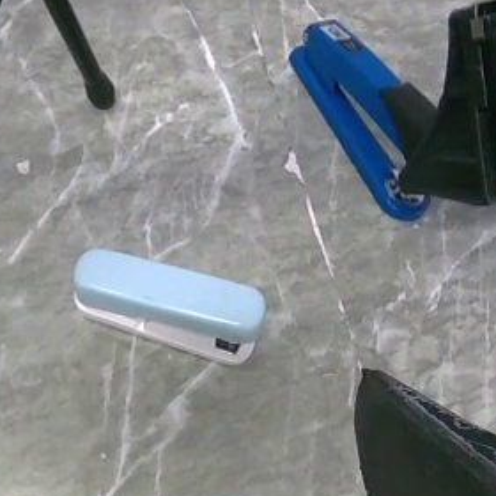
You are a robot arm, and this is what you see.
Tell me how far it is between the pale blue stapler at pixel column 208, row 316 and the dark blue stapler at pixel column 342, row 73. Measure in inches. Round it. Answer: around 8in
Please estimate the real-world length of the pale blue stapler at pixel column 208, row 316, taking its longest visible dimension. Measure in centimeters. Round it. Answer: around 10cm
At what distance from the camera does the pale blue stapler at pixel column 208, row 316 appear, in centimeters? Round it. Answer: around 36cm
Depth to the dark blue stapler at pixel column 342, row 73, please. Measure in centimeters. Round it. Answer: around 45cm
